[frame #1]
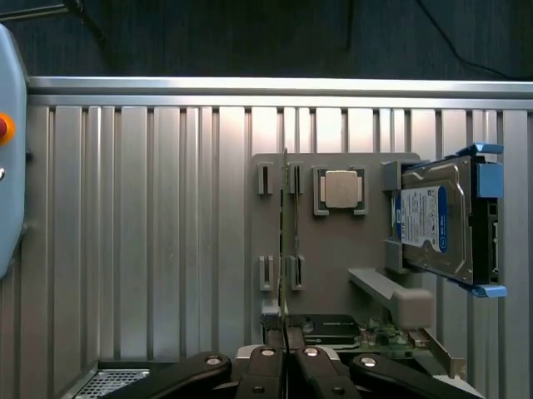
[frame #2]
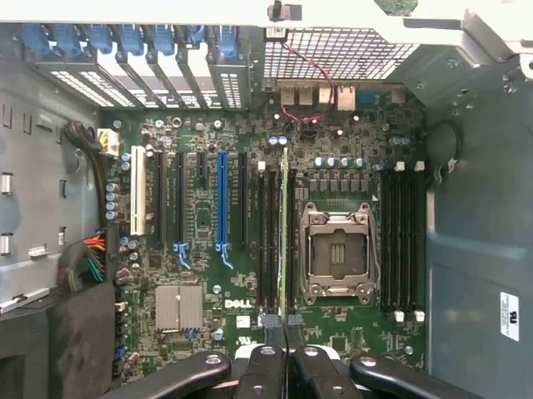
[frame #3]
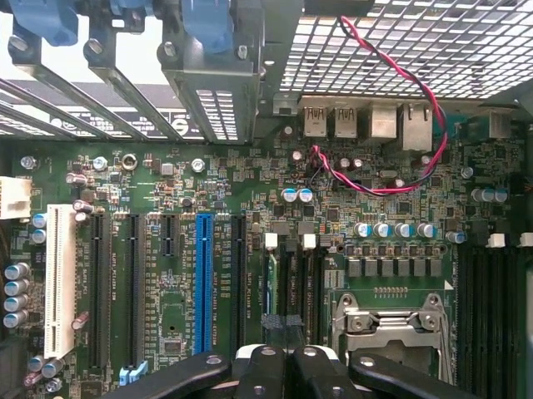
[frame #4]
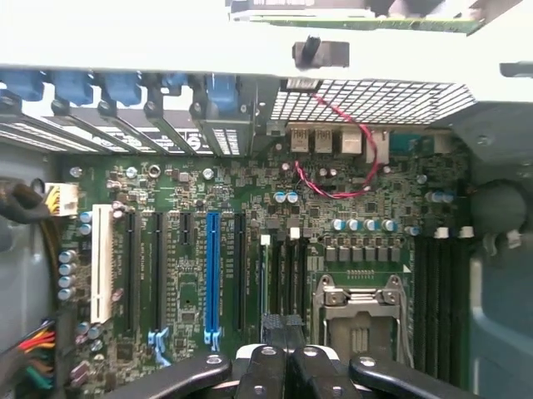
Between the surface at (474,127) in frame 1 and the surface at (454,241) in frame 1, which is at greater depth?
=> That would be the surface at (474,127) in frame 1.
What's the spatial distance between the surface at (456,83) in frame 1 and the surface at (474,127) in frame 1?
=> Around 6.0cm.
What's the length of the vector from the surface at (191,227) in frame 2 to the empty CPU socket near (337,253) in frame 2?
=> That's roughly 14.9cm.
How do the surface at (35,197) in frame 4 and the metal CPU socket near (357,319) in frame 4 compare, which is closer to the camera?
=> The surface at (35,197) in frame 4.
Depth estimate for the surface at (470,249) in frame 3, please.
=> About 20.7cm from the camera.
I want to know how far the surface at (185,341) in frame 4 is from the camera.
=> The camera is 25.5cm from the surface at (185,341) in frame 4.
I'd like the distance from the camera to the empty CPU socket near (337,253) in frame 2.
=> It's about 32.9cm away.
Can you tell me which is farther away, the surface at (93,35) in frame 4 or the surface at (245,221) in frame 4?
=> The more distant is the surface at (245,221) in frame 4.
